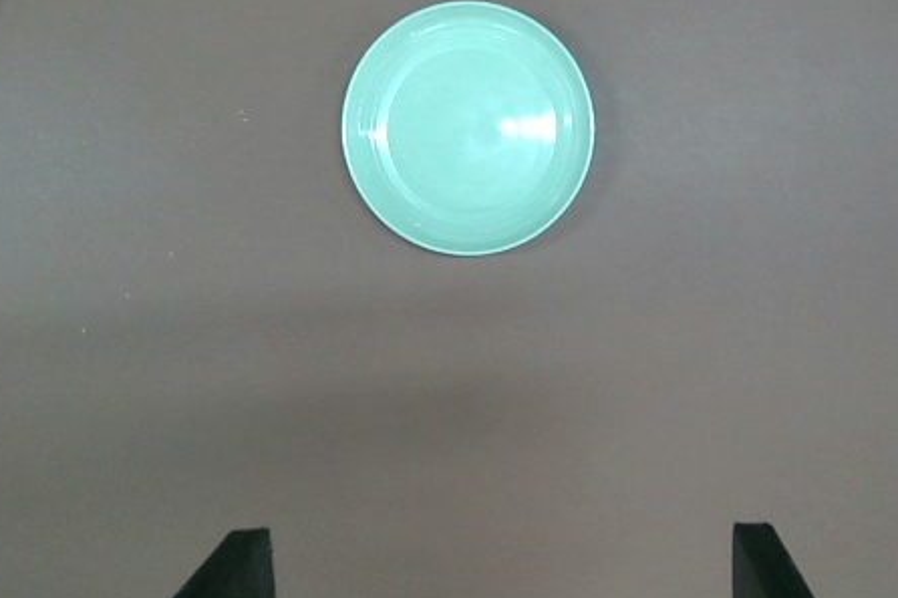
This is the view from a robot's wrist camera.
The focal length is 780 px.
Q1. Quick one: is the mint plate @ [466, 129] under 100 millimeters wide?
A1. No.

